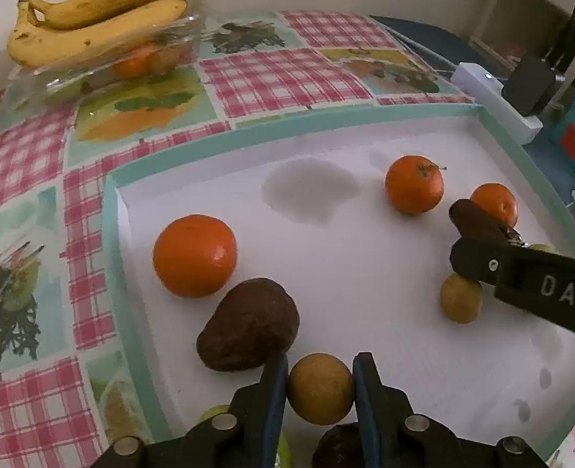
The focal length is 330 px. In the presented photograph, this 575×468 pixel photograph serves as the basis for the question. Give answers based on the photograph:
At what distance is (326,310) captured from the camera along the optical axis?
15.5 cm

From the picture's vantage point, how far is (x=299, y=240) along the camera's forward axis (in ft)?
0.573

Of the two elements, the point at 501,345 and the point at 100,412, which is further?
the point at 501,345

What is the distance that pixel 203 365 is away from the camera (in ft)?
0.443

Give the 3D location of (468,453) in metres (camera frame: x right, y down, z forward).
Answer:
(0.044, 0.053, 0.057)

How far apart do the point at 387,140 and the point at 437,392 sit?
17.4 cm

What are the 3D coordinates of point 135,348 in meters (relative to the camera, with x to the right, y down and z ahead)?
(-0.064, 0.045, 0.118)

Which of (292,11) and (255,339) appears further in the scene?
(292,11)

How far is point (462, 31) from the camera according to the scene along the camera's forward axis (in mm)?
475

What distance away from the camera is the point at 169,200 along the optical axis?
0.181 meters

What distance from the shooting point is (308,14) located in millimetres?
370

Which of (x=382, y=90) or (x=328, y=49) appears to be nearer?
(x=382, y=90)

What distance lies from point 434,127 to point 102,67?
27.7 cm

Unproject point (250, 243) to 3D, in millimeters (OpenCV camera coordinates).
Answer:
(-20, 5, 171)

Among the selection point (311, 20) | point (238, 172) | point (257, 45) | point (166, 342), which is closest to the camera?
point (166, 342)

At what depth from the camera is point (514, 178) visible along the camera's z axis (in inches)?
8.79

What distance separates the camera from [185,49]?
0.253m

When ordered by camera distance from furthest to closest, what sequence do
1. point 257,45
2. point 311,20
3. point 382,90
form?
point 311,20 > point 257,45 > point 382,90

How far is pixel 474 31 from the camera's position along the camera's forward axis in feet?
1.522

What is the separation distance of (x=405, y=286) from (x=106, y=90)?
0.960ft

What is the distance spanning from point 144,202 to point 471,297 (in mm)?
187

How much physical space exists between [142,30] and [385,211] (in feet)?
0.797

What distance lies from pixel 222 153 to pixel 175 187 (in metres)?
0.034
